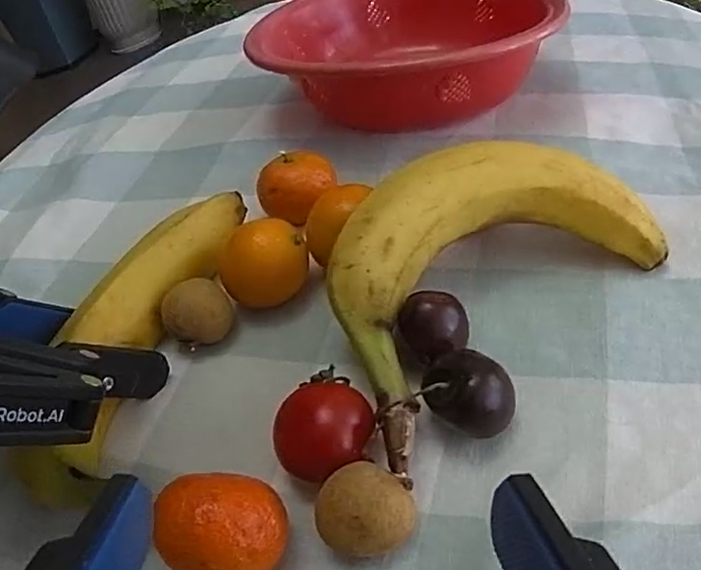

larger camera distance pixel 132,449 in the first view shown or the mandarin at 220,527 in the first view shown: pixel 132,449 in the first view shown
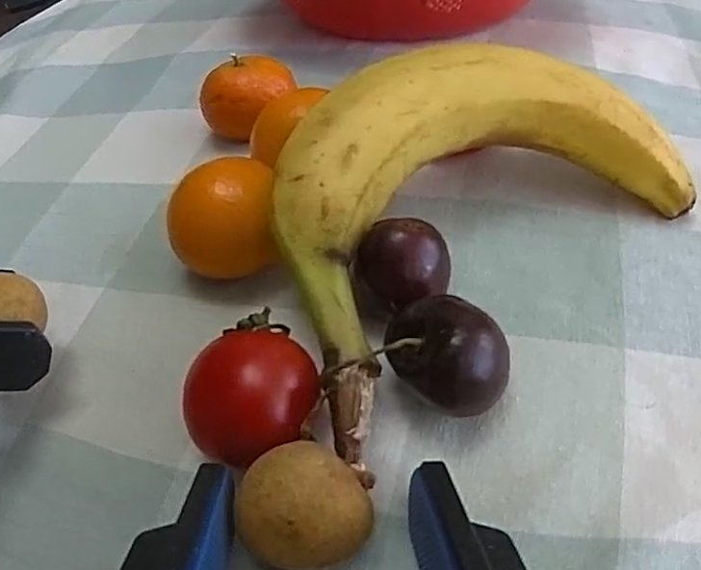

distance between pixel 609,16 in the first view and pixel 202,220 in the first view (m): 0.38
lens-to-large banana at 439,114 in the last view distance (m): 0.15
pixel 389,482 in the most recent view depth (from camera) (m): 0.13
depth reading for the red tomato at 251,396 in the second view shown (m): 0.12
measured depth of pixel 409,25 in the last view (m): 0.25
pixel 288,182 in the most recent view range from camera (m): 0.14
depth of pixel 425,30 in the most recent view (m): 0.26
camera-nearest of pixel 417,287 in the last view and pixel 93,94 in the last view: pixel 417,287 in the last view
